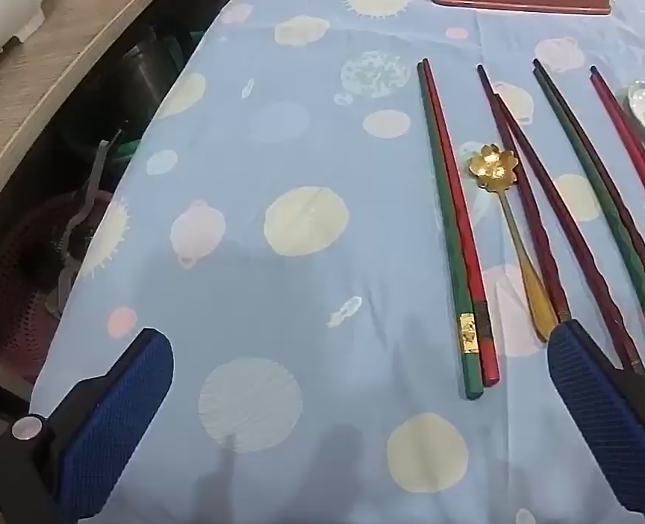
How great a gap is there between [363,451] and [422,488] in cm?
2.9

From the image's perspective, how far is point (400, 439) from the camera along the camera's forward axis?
18.1 cm

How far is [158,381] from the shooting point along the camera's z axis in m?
0.110

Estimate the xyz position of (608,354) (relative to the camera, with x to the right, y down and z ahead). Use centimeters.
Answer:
(13.0, 4.8, 18.1)

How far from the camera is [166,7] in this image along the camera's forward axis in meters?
0.665

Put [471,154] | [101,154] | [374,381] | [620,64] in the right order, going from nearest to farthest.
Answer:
[374,381], [471,154], [620,64], [101,154]

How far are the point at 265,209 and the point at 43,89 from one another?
8.88 inches

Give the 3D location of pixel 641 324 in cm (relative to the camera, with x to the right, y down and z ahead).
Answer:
(15.3, 3.7, 18.4)

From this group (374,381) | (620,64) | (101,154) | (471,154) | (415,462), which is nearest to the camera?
(415,462)

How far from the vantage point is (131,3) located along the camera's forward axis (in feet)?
1.223

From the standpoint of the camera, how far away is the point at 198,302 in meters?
0.232

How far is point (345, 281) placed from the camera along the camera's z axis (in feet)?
0.742

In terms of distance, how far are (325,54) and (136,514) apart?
329 millimetres

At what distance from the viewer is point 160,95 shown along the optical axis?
649mm

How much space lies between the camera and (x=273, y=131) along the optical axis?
29.2cm

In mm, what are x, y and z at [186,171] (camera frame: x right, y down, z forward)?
(-89, -57, 286)

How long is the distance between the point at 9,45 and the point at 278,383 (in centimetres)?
46.8

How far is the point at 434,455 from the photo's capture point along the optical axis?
17.5cm

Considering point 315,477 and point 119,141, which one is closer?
point 315,477

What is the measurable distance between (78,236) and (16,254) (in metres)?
0.109

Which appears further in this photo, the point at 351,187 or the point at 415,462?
the point at 351,187

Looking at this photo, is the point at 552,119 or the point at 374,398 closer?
the point at 374,398

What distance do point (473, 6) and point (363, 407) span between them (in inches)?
13.74
